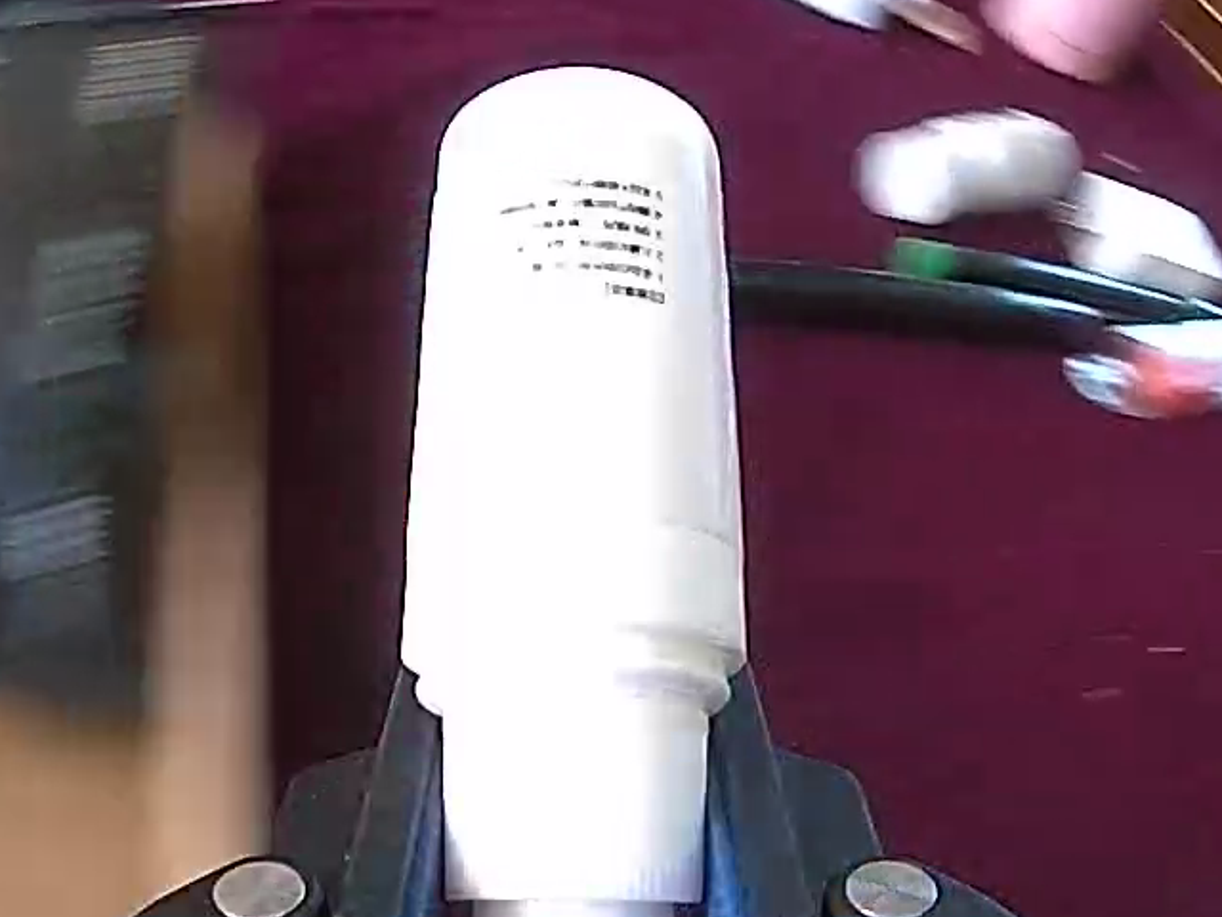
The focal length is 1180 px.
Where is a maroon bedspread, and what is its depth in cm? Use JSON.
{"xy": [1007, 612], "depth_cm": 27.2}
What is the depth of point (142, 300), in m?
0.191
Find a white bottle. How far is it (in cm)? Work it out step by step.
Position in the image: (571, 482)
Opposite edges: (405, 607), (741, 607)
Apparent span = 741 - 405 = 336 px
Real span ≈ 3.1 cm
Depth = focal length · real span / apparent span = 1180 · 3.1 / 336 = 10.9 cm
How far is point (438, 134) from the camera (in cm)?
33.9
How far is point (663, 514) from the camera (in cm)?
10.6
